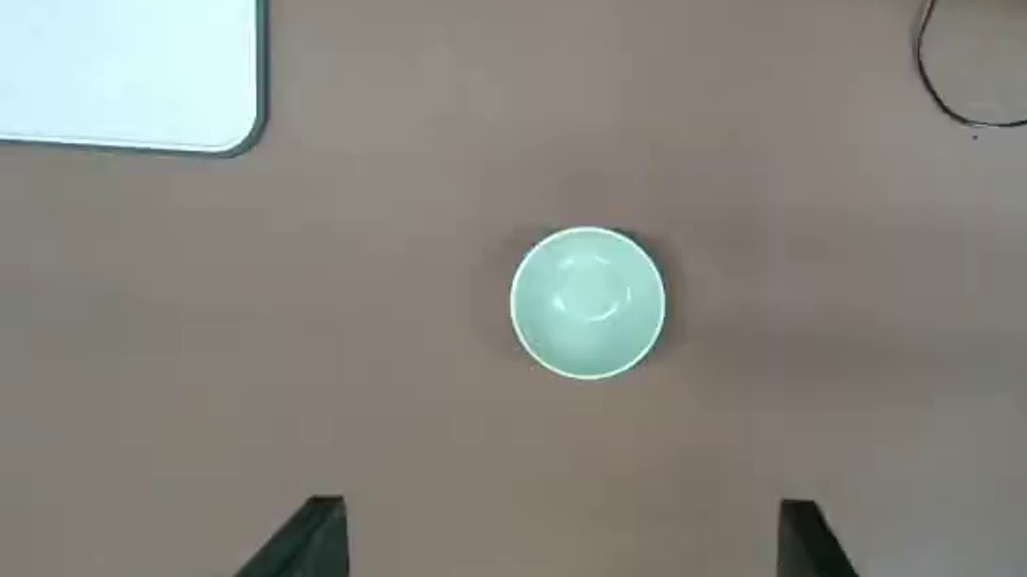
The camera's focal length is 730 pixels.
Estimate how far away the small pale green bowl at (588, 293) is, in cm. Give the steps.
Physical span ≈ 12.2 cm
Edges: (511, 302), (664, 302)
Span in the image = 664 - 511 = 153 px
Distance from the camera = focal length * physical span / span in the image = 730 * 12.2 / 153 = 58.2 cm
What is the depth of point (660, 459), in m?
0.640
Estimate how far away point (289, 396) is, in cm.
63.9
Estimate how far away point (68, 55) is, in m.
0.595
